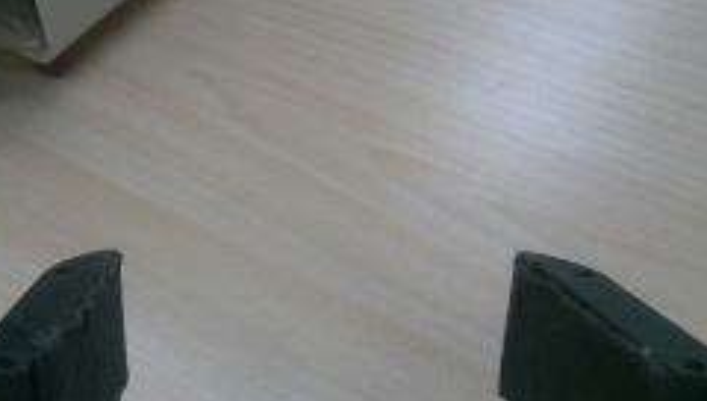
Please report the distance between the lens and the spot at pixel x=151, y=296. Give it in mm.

191 mm

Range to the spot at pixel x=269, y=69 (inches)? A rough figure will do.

11 in

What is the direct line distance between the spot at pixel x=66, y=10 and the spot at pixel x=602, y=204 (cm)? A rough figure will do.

21 cm

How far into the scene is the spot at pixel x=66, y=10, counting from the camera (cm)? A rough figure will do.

24 cm

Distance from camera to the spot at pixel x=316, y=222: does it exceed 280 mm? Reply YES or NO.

NO

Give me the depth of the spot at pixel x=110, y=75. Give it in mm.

260 mm

